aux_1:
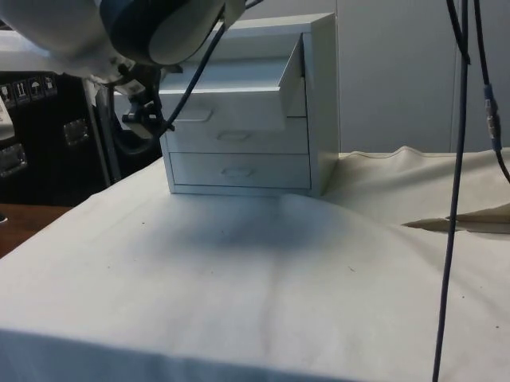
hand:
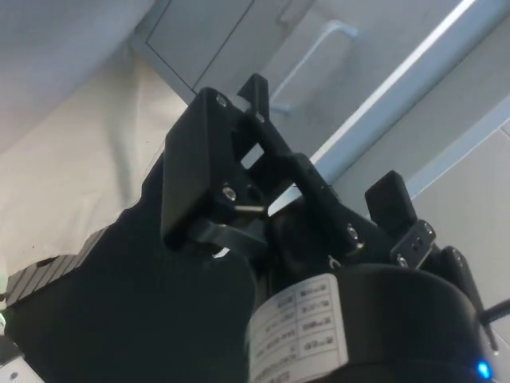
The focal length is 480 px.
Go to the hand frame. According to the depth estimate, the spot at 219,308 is 1.226 m from the camera.
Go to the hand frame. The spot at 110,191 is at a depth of 0.896 m.
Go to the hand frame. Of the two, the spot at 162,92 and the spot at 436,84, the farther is the spot at 162,92.
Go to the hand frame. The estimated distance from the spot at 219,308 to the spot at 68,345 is 0.358 m.
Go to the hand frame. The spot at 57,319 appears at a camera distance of 1.091 m.
